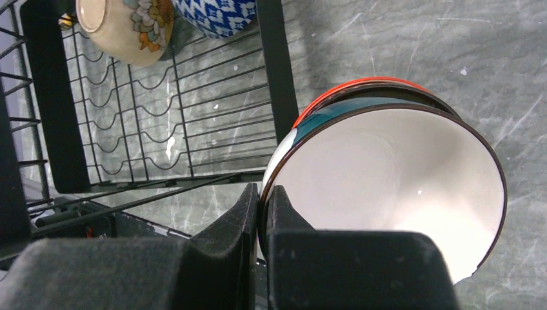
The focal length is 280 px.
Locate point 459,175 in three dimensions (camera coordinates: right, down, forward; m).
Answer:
(0.093, 0.011, 0.143)

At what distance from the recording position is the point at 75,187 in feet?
1.462

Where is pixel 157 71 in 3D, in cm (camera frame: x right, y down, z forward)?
(-17.0, -11.5, 38.8)

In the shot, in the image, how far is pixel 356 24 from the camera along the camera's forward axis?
254 mm

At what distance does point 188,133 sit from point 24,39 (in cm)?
30.3

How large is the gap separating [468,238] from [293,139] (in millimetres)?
105

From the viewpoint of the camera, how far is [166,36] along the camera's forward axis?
0.328m

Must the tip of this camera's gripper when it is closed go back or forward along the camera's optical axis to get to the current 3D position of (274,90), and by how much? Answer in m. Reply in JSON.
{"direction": "forward", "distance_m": 0.080}

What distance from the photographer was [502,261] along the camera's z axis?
218mm

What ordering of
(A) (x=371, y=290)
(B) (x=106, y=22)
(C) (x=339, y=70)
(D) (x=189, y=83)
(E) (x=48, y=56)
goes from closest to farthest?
(A) (x=371, y=290) → (C) (x=339, y=70) → (B) (x=106, y=22) → (D) (x=189, y=83) → (E) (x=48, y=56)

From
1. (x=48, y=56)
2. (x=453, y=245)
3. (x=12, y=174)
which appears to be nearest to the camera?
(x=12, y=174)

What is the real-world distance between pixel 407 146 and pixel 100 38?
33.6cm

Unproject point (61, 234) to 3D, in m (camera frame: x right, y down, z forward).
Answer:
(-0.377, 0.140, 0.481)

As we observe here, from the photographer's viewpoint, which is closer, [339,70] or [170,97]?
[339,70]

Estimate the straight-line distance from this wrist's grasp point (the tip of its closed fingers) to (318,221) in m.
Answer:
0.038

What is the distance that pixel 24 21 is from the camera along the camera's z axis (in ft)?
1.359

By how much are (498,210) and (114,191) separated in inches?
16.46

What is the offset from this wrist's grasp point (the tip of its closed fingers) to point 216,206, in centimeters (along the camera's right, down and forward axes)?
(-7.5, 4.9, 21.3)

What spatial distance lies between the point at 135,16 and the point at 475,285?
414 mm

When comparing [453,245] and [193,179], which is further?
[193,179]

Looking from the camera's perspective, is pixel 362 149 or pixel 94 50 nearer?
pixel 362 149

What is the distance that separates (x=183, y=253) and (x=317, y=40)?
0.895ft

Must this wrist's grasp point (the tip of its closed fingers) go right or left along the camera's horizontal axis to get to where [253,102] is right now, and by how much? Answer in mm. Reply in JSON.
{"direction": "left", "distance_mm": 23}

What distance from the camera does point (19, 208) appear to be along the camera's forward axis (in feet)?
0.309

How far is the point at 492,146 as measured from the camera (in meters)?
0.214

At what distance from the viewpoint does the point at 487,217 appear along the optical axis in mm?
137

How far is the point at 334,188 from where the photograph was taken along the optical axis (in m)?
0.161
